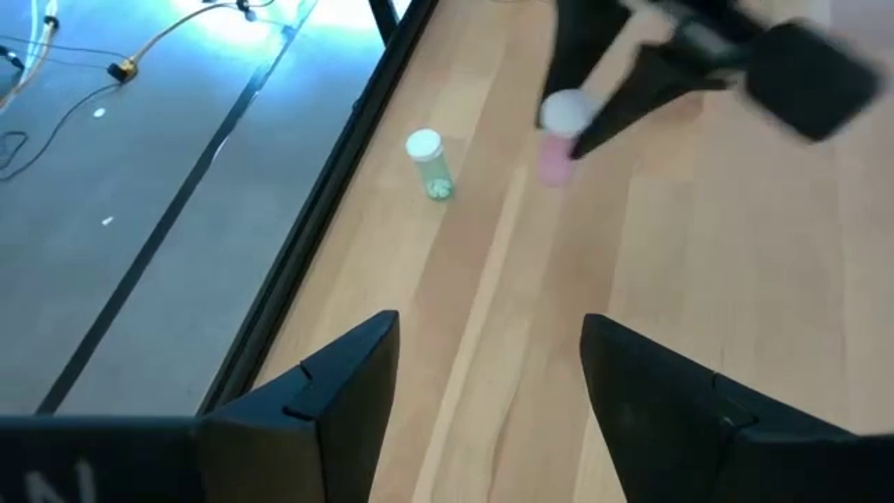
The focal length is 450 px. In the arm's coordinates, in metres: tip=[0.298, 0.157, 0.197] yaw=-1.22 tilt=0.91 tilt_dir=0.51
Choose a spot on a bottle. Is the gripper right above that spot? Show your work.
Bottle: pixel (423, 141)
Spot straight below the gripper: (534, 456)
Error right in the image ≈ -0.060 m
Error up in the image ≈ 0.212 m
Image right, in the arm's axes = (cos(yaw), sin(yaw)) = (cos(-1.22), sin(-1.22)) = (0.344, -0.939)
Image up, in the arm's axes = (-sin(yaw), cos(yaw)) = (0.939, 0.344)
Move = error right × image right + error up × image up = -0.060 × (0.344, -0.939) + 0.212 × (0.939, 0.344) = (0.178, 0.129) m
Target = tip + move = (0.298, 0.157) + (0.178, 0.129) = (0.476, 0.286) m
Distance to move = √(0.178² + 0.129²) = 0.220 m
Lined up (within 0.02 m)? 0.220 ≥ 0.02, so no
